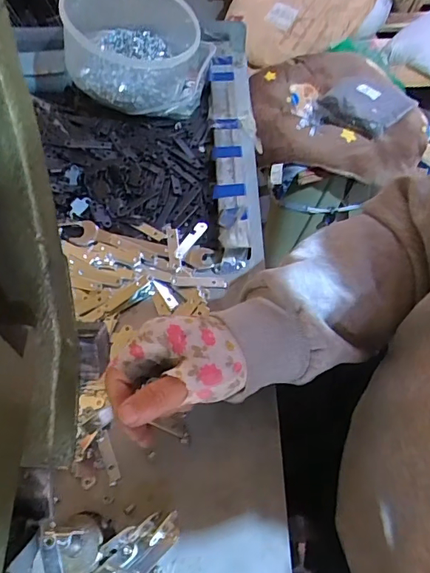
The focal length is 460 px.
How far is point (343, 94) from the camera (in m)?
0.977
